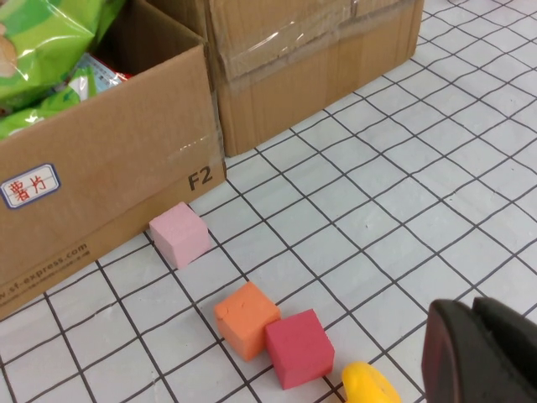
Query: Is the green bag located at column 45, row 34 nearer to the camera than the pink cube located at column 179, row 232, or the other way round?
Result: green bag
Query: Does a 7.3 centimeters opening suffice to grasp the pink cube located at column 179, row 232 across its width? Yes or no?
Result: yes
